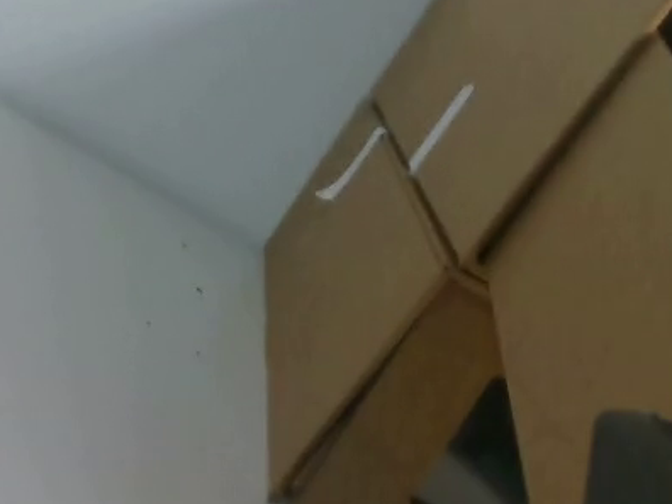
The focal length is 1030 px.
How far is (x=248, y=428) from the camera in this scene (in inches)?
21.49

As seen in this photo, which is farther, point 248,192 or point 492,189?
point 248,192

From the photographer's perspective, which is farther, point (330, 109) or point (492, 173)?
point (330, 109)

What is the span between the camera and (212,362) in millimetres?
585

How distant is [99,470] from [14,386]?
0.06 meters

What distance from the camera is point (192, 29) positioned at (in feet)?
2.37

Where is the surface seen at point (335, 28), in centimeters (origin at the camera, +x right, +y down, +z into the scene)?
(-0.1, -15.8, 73.1)

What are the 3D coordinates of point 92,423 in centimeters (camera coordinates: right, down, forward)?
(-11.1, 7.8, 46.6)

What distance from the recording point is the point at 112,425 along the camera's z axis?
0.47 meters

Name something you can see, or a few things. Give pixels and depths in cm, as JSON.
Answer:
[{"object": "box", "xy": [389, 272], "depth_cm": 52.0}]

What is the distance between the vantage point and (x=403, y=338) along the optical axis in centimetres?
47.1

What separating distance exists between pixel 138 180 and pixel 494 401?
36.4cm

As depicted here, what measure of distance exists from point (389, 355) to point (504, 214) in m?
0.08

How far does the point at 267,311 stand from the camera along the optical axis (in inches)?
26.66

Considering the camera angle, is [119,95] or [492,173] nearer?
[492,173]

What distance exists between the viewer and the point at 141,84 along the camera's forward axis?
732 millimetres

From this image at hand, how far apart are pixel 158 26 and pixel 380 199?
23.2 centimetres

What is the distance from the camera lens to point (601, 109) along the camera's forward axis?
0.43m
